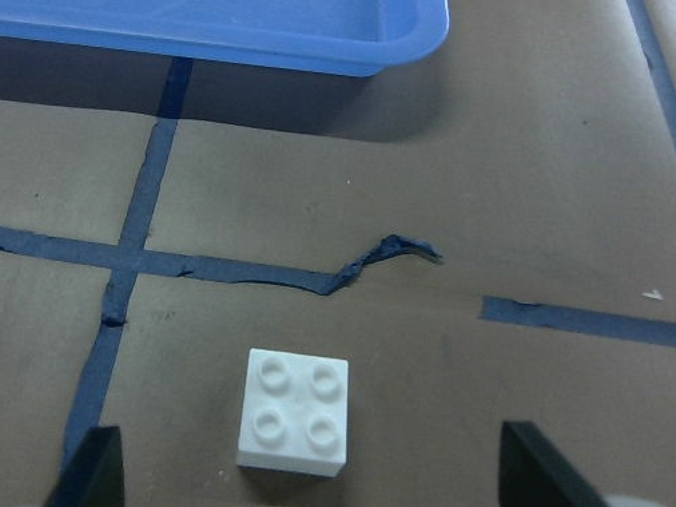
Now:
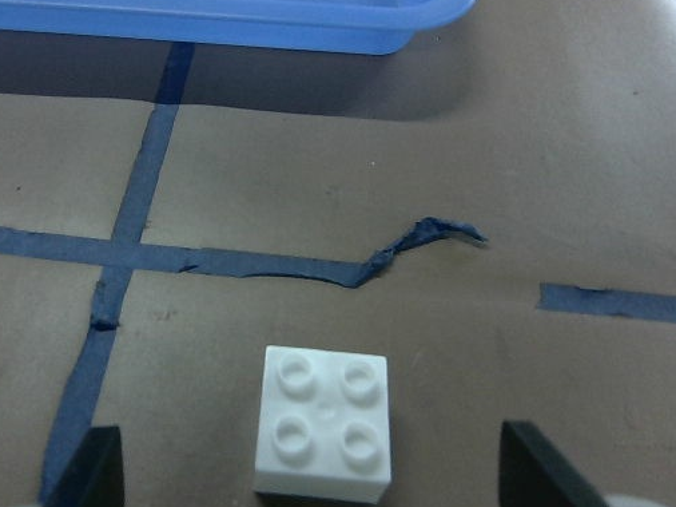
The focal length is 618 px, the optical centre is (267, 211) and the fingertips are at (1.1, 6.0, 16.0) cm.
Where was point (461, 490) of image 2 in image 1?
[404, 468]
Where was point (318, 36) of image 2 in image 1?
[303, 64]
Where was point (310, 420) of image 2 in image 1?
[284, 412]
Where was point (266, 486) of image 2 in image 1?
[247, 462]
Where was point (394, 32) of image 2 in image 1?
[370, 65]
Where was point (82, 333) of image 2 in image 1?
[94, 328]
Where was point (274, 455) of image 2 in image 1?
[254, 439]
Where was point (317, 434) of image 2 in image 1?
[289, 423]
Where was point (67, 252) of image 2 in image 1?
[80, 255]
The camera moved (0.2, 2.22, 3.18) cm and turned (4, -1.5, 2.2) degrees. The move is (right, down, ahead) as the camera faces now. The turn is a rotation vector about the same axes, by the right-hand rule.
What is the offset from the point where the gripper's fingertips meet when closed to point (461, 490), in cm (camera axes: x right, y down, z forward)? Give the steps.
Match in image 1: (404, 468)
Lens distortion: small
Without the rotation = (404, 468) rotated by (-4, 1.5, -2.2) degrees = (437, 516)
Parallax in y = 516 − 490 = 26 px
Pixels from centre = 516 − 211 = 305 px
Depth = (focal length × move down − pixels from centre × move ahead) / parallax = (618 × 2.22 − 305 × 3.18) / 26 = (1371.96 − 969.9) / 26 = 402.06 / 26 = 15.5 cm
Right of the camera = (x − centre x) × depth / focal length = (461 − 267) × 15.5 / 618 = 4.9 cm
Down from the camera = (y − centre y) × depth / focal length = (490 − 211) × 15.5 / 618 = 7.0 cm
From the fingertips = (right, down, depth) − fingertips = (4.9, 7.0, 15.5) − (1.1, 6.0, 16.0) = (3.8, 1.0, -0.5) cm
Between the fingers? maybe
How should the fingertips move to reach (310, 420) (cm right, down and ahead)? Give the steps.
Match in image 1: (284, 412)
Lens distortion: small
Without the rotation = (284, 412) rotated by (-4, 1.5, -2.2) degrees = (310, 460)
Parallax in y = 460 − 420 = 40 px
Pixels from centre = 460 − 211 = 249 px
Depth = (focal length × move down − pixels from centre × move ahead) / parallax = (618 × 2.22 − 249 × 3.18) / 40 = (1371.96 − 791.82) / 40 = 580.14 / 40 = 14.5 cm
Right of the camera = (x − centre x) × depth / focal length = (310 − 267) × 14.5 / 618 = 1.0 cm
Down from the camera = (y − centre y) × depth / focal length = (420 − 211) × 14.5 / 618 = 4.9 cm
From the fingertips = (right, down, depth) − fingertips = (1.0, 4.9, 14.5) − (1.1, 6.0, 16.0) = (-0.1, -1.1, -1.5) cm
Between the fingers? maybe
